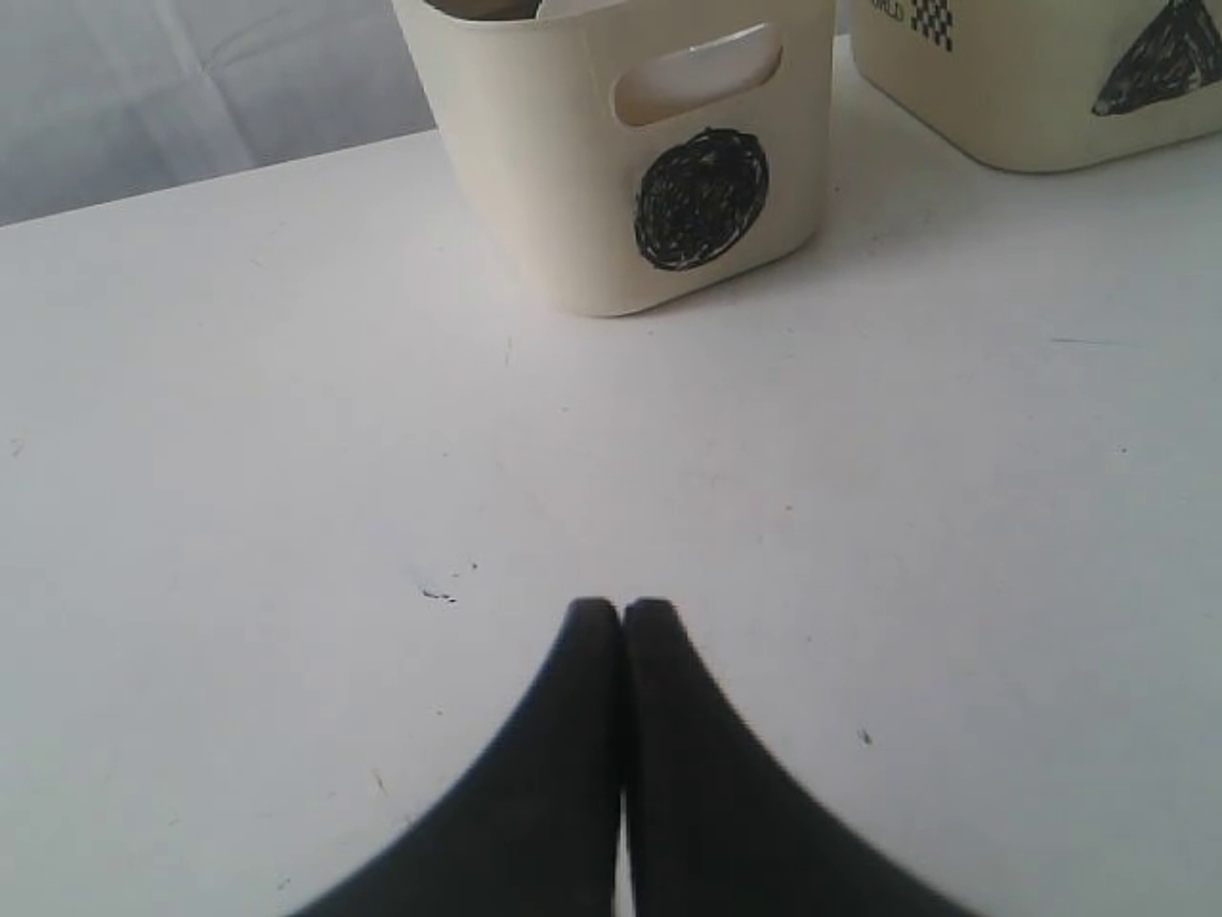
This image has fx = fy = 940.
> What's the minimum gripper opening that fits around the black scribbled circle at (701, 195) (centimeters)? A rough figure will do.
Close to 7 centimeters.
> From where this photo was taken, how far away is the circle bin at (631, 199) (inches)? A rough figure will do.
Approximately 16 inches.
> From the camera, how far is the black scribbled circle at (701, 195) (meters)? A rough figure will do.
I'd estimate 0.43 meters.
